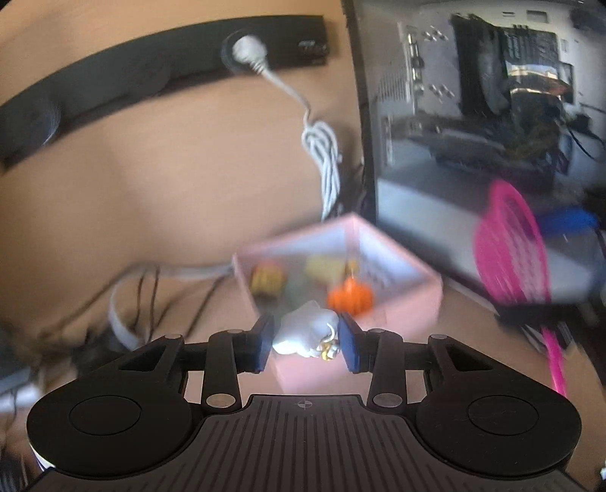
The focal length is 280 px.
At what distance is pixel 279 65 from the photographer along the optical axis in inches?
12.86

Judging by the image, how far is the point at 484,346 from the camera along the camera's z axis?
0.264 meters

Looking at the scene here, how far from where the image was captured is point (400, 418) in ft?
0.183

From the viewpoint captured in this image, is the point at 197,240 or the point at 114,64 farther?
the point at 197,240

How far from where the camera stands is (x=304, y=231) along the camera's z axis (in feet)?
1.343

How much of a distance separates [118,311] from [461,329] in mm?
471

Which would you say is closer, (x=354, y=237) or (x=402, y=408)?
(x=402, y=408)

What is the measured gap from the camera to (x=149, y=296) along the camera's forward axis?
1.230 feet

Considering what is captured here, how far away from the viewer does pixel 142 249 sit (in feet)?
1.141

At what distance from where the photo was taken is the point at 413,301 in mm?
271

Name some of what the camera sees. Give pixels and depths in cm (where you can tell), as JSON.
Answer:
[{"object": "pink box", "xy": [402, 303], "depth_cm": 26.4}, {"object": "striped yellow-brown toy", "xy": [267, 282], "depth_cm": 36.2}, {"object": "yellow toy", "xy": [326, 267], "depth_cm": 39.5}, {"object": "glass-sided computer case", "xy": [474, 133]}, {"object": "orange toy", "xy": [350, 297], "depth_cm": 32.0}]

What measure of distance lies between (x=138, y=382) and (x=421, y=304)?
27.5 cm

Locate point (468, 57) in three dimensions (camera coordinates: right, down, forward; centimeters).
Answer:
(16.9, -20.0, 20.6)

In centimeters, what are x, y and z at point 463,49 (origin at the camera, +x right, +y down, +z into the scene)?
(16.2, -20.7, 20.3)

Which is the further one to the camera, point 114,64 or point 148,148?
point 148,148

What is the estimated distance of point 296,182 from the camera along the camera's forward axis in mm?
432

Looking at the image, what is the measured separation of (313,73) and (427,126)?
187 millimetres

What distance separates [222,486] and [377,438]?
3.4 centimetres
